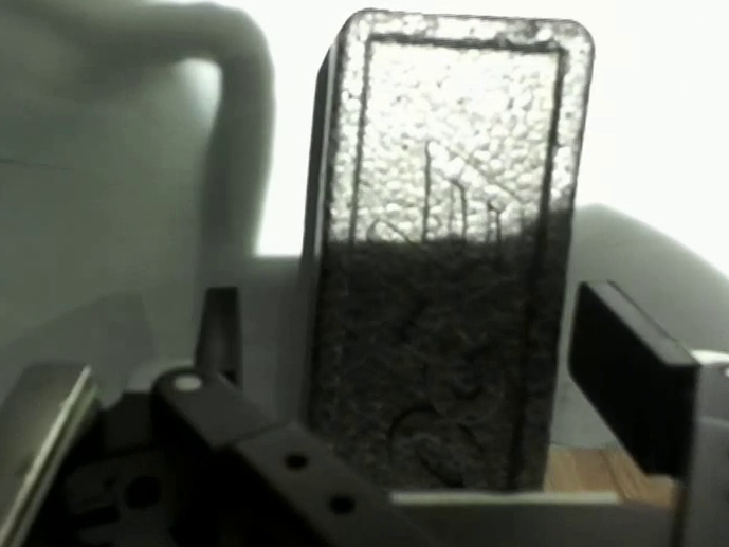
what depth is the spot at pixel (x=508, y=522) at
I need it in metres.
0.094 metres.
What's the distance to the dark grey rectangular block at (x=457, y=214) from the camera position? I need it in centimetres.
16.4 centimetres.
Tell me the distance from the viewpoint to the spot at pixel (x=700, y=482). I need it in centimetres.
9.2 centimetres.
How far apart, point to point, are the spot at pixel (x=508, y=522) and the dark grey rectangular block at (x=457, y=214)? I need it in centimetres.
8.1 centimetres.
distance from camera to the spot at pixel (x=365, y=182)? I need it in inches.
6.4 inches.
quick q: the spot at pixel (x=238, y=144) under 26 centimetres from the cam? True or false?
True.
